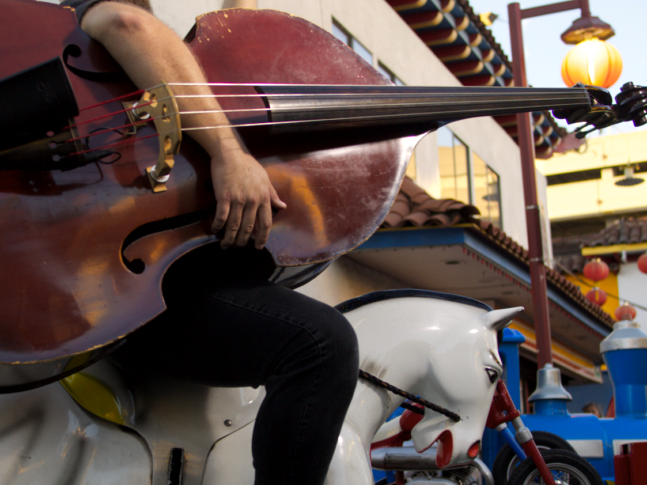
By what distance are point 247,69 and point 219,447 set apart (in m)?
0.85

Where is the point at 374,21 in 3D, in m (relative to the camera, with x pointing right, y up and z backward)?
(0.50, 2.24, -10.96)

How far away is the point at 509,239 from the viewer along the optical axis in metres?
9.58

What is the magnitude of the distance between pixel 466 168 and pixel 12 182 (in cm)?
1150

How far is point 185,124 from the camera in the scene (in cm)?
210

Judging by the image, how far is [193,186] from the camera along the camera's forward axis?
210 centimetres

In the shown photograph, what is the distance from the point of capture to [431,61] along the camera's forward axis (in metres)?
12.8

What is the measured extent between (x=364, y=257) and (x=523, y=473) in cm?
422

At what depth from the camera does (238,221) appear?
2.07 metres

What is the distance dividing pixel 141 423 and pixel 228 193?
2.08 ft

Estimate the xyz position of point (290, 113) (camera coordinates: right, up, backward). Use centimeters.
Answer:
(-7, 27, -223)

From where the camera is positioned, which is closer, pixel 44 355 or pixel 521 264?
pixel 44 355

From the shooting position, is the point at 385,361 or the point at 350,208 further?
the point at 385,361

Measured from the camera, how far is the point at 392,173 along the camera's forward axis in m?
2.36

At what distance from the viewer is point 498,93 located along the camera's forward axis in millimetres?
2389

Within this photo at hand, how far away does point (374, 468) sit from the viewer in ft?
17.2

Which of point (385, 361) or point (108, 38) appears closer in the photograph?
point (108, 38)

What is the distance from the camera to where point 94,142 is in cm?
205

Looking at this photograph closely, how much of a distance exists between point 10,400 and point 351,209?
34.1 inches

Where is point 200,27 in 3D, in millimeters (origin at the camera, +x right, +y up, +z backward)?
(-282, 486, -2426)

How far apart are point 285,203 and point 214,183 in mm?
207

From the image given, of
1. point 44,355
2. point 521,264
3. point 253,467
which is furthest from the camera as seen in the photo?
point 521,264

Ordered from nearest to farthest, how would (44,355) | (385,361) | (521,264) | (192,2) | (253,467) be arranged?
1. (44,355)
2. (253,467)
3. (385,361)
4. (192,2)
5. (521,264)
